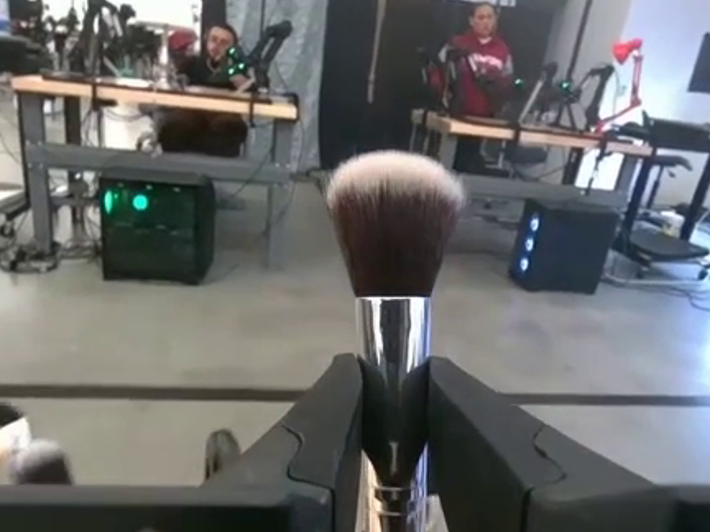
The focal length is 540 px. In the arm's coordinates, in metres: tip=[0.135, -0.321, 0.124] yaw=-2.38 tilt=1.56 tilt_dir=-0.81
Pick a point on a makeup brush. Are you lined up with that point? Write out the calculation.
Makeup brush: at (393, 196)
Where the gripper would land if lowered straight down: (393, 373)
Gap right in the image ≈ -0.006 m
Gap up in the image ≈ 0.001 m
Image right, in the arm's axes = (cos(yaw), sin(yaw)) = (cos(-2.38), sin(-2.38)) = (-0.724, -0.690)
Image up, in the arm's axes = (-sin(yaw), cos(yaw)) = (0.690, -0.724)
Move = gap right · image right + gap up · image up = -0.006 · (-0.724, -0.690) + 0.001 · (0.690, -0.724) = (0.005, 0.003) m
New position = tip + move = (0.135, -0.321) + (0.005, 0.003) = (0.140, -0.318) m
Distance to move = √(0.005² + 0.003²) = 0.006 m
Lined up (within 0.02 m)? 0.006 < 0.02, so yes
